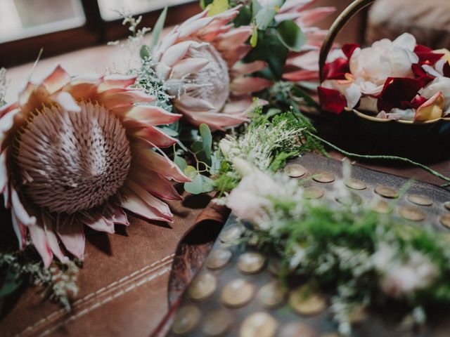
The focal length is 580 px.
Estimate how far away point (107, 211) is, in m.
0.521
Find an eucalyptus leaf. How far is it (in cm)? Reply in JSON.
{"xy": [158, 28], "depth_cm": 62.0}
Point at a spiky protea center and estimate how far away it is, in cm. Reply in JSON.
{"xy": [72, 158], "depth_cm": 48.0}
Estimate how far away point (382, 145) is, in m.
0.585
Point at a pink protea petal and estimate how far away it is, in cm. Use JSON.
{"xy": [148, 114], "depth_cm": 51.1}
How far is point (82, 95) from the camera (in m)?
0.495
